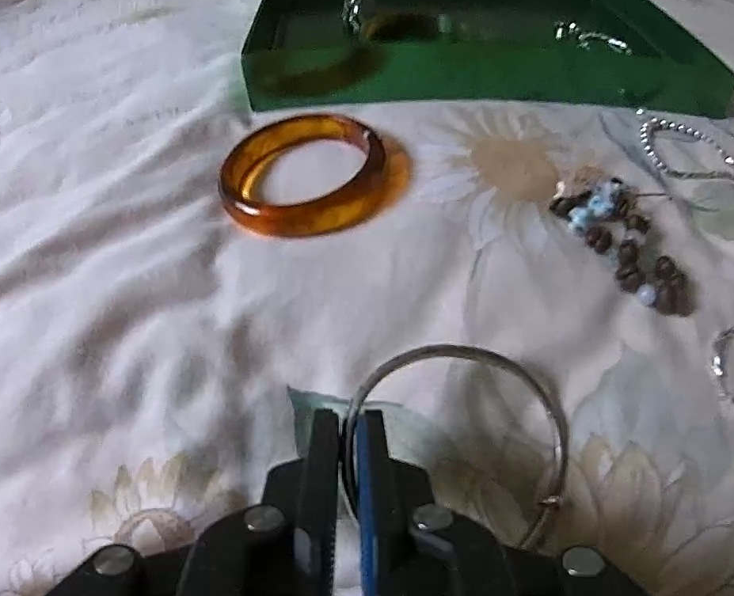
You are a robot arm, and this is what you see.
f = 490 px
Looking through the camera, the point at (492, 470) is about 13 cm away.
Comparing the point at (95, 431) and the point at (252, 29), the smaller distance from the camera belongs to the point at (95, 431).
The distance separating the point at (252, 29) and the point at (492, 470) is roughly 25 cm.
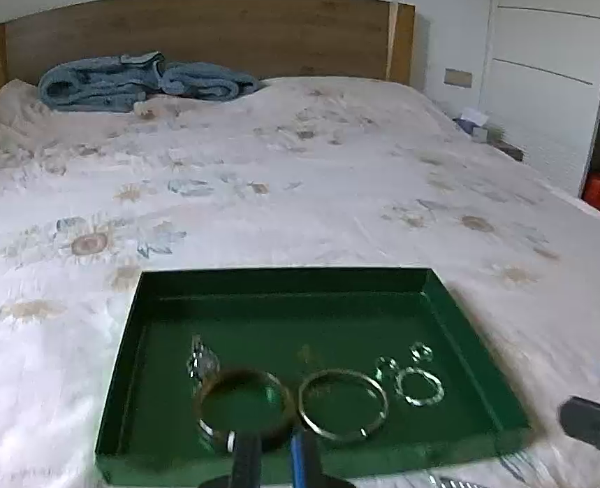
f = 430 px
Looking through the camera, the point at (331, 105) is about 138 cm away.
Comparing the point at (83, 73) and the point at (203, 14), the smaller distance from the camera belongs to the point at (83, 73).
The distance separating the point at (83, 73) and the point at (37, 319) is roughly 119 cm.
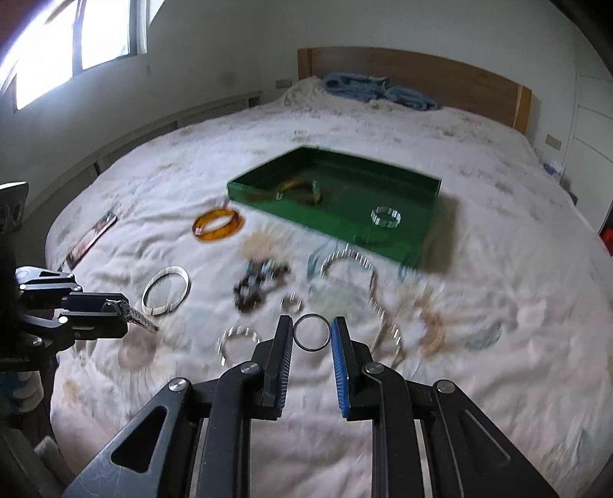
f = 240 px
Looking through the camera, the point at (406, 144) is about 61 cm away.
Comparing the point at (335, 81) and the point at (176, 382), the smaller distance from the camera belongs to the point at (176, 382).
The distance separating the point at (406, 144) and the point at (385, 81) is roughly 94 cm.
